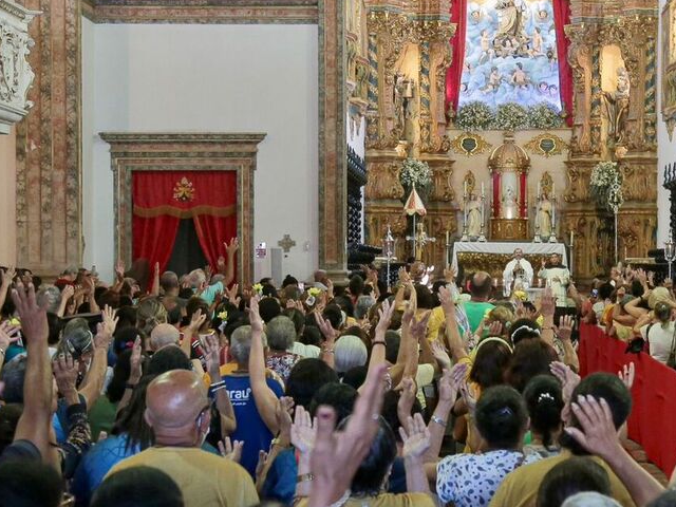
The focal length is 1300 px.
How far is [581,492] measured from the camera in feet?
11.5

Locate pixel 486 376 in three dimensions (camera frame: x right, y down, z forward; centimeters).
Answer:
(74, 61, 651)

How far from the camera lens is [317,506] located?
8.64 ft

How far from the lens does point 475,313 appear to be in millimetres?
11553

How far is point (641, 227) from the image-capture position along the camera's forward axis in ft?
104

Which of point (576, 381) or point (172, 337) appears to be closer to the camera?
point (576, 381)

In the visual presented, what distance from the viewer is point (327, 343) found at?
7.93 m

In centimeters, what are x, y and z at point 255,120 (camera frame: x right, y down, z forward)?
(-138, -221, 2168)

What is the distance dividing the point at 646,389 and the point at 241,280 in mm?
9460

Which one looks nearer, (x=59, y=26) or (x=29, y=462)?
(x=29, y=462)

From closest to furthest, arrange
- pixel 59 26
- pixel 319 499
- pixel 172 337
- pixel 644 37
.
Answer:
pixel 319 499, pixel 172 337, pixel 59 26, pixel 644 37

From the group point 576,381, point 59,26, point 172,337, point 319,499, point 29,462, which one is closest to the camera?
point 319,499

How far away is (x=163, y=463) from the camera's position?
4.23 meters

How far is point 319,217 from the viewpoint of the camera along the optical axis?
70.7 feet

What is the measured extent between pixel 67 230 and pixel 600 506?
55.3 ft

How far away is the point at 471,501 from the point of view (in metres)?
4.80

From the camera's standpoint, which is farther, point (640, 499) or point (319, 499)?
point (640, 499)

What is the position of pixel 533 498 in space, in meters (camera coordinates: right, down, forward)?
(0.65, 0.81, 4.33)

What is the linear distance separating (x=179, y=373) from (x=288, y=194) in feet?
56.0

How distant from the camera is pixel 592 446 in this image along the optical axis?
3951 mm

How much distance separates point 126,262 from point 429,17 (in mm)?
14584

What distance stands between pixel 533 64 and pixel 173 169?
15.6 meters

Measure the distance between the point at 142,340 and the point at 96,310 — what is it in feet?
15.7
